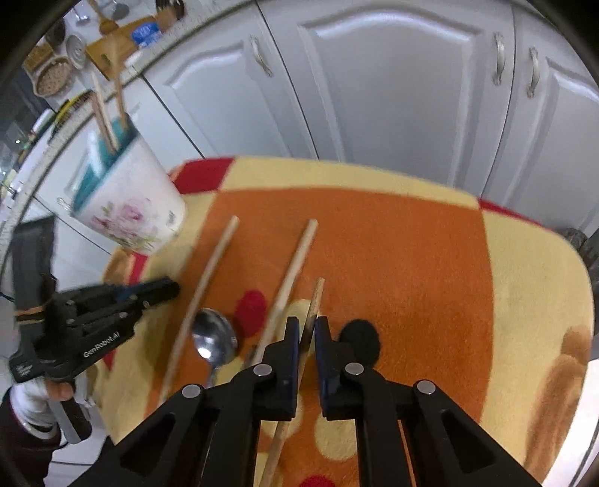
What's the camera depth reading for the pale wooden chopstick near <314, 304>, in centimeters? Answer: Looks like 14.7 centimeters.
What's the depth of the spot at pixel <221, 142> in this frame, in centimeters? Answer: Its depth is about 63.4 centimeters.
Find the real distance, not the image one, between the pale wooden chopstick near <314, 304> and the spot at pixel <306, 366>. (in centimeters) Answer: 4.0 centimeters or so.
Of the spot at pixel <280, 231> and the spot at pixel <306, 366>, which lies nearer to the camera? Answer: The spot at pixel <306, 366> sits closer.
